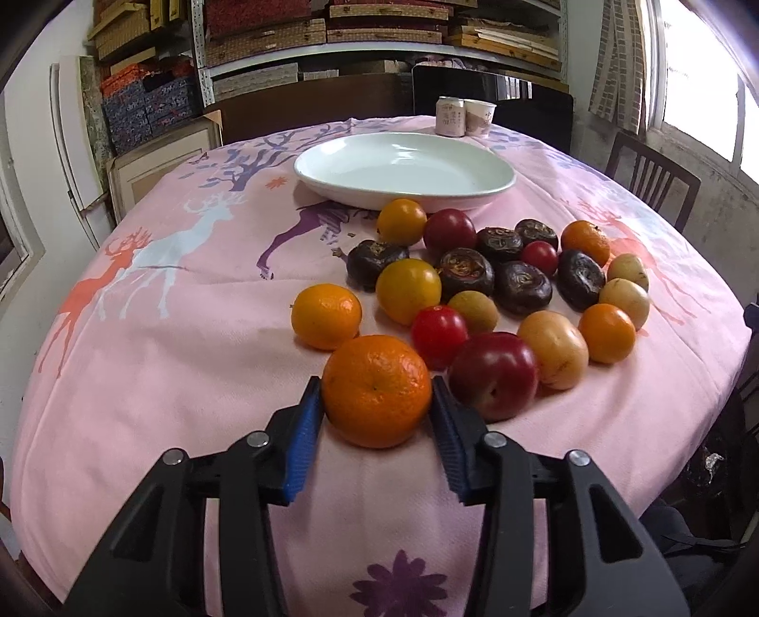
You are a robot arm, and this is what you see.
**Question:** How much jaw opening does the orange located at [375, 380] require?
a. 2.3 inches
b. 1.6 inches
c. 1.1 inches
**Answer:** b.

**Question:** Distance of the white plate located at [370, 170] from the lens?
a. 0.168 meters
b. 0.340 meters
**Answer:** b.

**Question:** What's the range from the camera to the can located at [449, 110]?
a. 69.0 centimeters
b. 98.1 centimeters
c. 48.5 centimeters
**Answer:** c.

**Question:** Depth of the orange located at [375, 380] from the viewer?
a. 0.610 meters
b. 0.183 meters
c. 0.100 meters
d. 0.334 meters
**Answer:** c.

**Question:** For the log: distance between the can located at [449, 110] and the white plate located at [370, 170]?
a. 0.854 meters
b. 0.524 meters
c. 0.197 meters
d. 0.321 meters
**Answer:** d.

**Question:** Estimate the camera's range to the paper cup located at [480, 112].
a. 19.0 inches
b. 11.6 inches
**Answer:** a.

